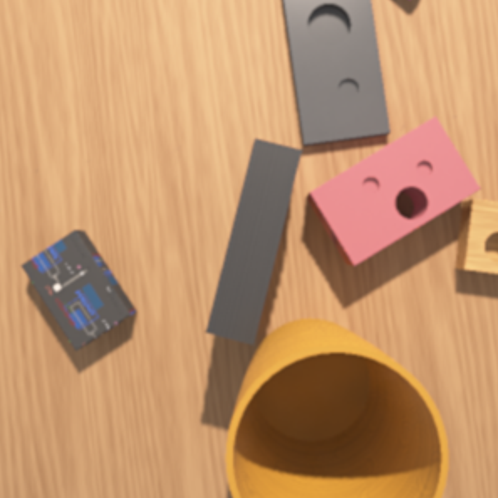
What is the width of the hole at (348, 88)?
approximately 1.9 centimeters
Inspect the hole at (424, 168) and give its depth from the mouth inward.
approximately 0.4 centimeters
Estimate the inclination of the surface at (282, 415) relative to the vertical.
approximately 90 degrees
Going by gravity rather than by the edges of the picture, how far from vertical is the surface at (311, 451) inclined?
approximately 3 degrees
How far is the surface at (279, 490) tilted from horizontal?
approximately 88 degrees
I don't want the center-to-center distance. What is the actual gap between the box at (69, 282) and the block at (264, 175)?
approximately 7.1 centimeters
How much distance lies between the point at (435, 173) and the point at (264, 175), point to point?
approximately 15.0 centimeters
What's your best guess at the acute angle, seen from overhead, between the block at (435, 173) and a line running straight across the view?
approximately 31 degrees
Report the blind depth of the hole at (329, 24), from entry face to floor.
approximately 0.9 centimeters
